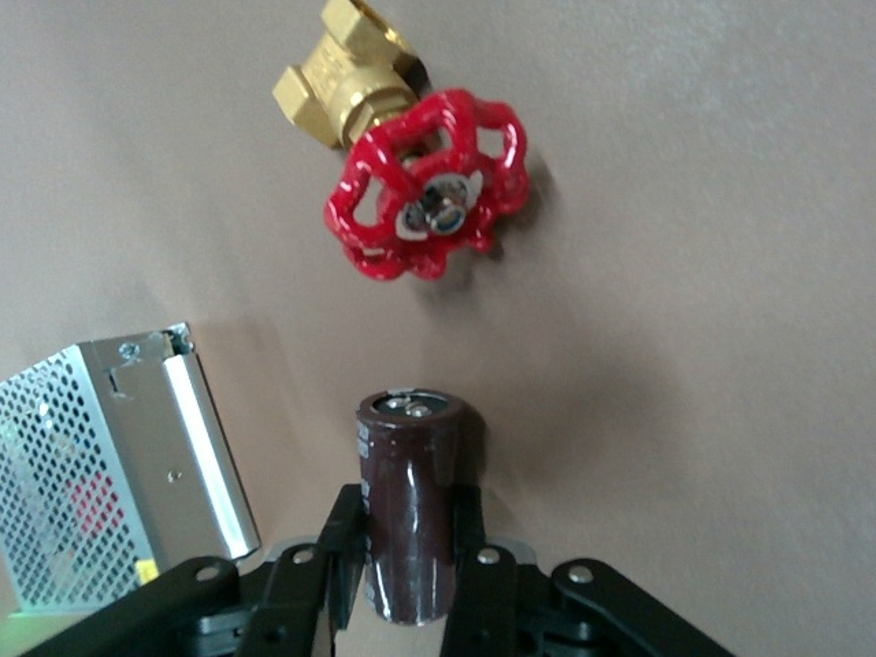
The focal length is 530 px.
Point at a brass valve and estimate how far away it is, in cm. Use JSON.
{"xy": [348, 89], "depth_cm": 13.4}
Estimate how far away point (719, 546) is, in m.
0.136
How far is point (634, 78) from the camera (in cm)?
12.7
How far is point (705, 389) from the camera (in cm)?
13.1
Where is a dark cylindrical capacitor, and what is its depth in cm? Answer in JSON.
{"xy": [408, 427], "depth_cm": 13.8}
